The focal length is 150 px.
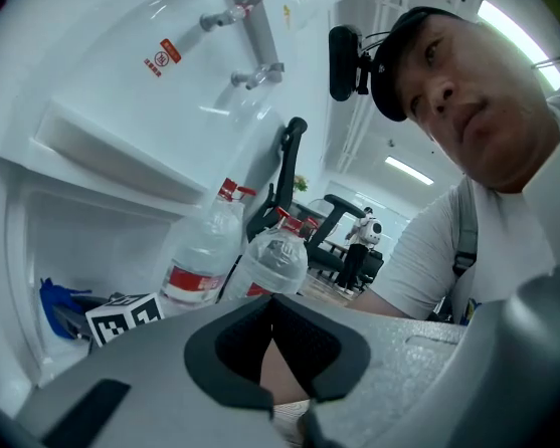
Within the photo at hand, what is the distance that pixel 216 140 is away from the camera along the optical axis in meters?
0.23

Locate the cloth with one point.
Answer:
(57,299)

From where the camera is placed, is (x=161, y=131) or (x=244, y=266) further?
(x=244, y=266)

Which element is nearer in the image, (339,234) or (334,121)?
(334,121)

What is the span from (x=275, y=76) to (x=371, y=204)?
4.38 m

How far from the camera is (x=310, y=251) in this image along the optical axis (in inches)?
28.55

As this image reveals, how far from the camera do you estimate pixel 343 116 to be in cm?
225.3

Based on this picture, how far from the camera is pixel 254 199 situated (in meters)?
1.05

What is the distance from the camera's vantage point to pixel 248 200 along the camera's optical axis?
3.222ft

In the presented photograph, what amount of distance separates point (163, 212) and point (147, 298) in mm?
140

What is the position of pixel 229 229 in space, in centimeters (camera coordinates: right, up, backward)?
(-13.9, -1.6, -40.9)

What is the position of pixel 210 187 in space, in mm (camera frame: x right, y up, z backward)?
(-128, 67, -259)

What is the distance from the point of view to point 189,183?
168 mm

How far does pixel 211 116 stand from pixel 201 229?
9.93 inches

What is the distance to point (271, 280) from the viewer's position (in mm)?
496

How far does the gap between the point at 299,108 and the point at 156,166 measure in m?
1.29

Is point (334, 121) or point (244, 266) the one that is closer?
point (244, 266)

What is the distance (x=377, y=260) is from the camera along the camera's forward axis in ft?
9.92
